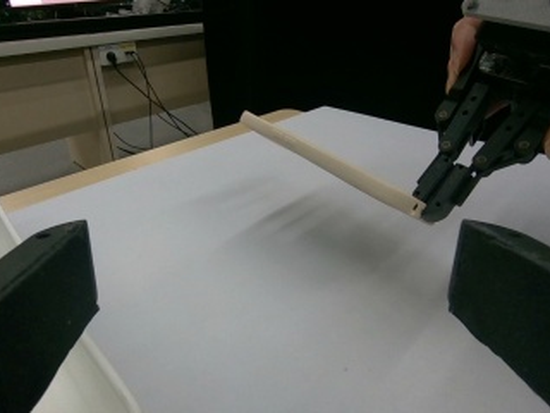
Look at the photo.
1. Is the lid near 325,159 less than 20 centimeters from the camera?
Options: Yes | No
No
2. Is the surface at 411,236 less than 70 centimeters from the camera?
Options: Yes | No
Yes
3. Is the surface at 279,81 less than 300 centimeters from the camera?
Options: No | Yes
Yes
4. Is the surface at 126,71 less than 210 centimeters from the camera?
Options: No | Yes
Yes
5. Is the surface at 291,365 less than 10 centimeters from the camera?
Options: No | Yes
No
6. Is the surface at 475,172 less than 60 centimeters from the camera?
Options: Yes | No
Yes
